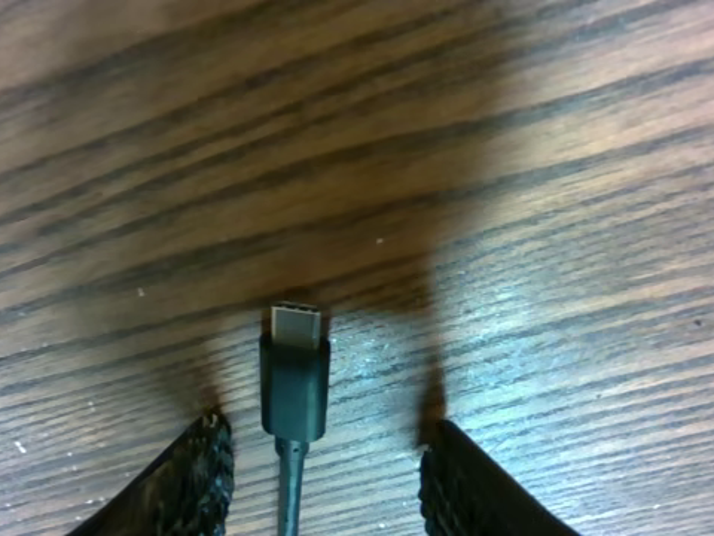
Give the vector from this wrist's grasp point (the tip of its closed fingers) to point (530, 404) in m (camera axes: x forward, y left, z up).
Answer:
(0.001, -0.038, 0.008)

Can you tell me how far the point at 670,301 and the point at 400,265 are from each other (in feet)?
0.159

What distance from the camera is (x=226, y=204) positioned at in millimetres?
74

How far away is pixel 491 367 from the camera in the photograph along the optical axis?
91mm

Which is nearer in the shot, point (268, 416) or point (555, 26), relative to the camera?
point (555, 26)

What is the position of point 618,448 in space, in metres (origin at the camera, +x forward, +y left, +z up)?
(0.103, -0.055, -0.038)

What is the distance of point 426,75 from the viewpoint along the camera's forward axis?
2.63 inches

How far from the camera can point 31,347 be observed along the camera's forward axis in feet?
0.276

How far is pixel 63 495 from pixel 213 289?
0.211 feet

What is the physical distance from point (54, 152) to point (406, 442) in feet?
0.269

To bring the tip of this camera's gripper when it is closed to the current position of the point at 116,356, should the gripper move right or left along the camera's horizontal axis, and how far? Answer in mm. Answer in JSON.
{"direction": "left", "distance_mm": 39}

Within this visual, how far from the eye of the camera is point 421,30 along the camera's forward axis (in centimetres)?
6.4

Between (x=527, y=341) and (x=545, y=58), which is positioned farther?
(x=527, y=341)

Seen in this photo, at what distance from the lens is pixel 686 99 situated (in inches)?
2.77

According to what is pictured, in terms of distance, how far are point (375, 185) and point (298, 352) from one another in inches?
1.22

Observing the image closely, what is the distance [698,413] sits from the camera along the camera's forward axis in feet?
0.326

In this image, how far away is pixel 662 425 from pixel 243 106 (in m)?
0.101

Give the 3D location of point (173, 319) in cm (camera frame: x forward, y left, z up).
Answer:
(8.3, 3.2, -0.9)

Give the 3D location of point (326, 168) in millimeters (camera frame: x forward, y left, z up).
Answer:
(72, 5, 15)

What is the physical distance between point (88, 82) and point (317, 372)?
0.056 meters

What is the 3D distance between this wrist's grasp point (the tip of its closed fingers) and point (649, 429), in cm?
6.4

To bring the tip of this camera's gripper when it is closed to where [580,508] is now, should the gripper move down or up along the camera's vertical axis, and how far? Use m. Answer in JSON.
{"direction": "down", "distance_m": 0.020}

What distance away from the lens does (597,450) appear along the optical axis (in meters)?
0.103

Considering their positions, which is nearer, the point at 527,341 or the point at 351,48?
the point at 351,48

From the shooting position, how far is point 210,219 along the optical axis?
7.5 centimetres
